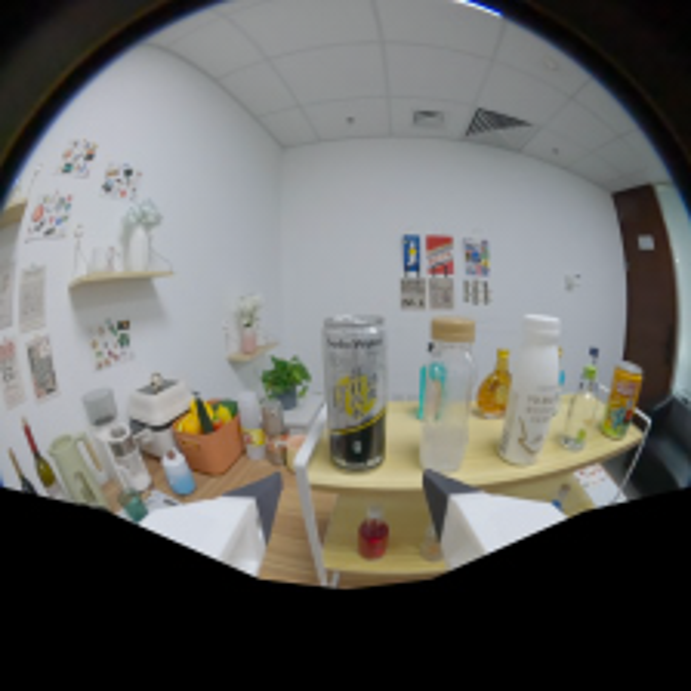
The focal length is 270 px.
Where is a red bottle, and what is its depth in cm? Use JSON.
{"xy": [371, 535], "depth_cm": 26.7}
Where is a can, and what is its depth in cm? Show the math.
Position in the image: (353, 347)
Edge pixels: (325, 393), (384, 393)
Size in pixels = 384 - 325 = 59 px
Real size ≈ 5.0 cm
Distance = focal length · real size / size in pixels = 270 · 5.0 / 59 = 22.9 cm
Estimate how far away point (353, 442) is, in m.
0.228
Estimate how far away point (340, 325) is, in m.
0.211
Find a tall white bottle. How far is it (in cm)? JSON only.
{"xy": [535, 396], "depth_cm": 19.6}
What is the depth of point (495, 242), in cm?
175.1
